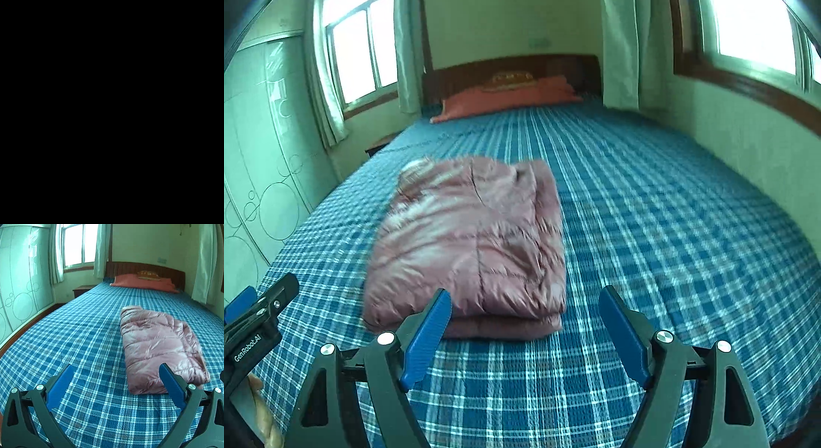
[request] Which has the larger depth value, the blue plaid bed located at x=82, y=334 or the wooden headboard located at x=144, y=269?
[reply] The wooden headboard, it's more distant.
[request] So how far is the nightstand located at x=82, y=290 from the red pillow located at x=142, y=282?
[reply] About 1068 millimeters, straight-line.
[request] What's the depth to the nightstand located at x=82, y=290?
[reply] Close to 1784 millimeters.
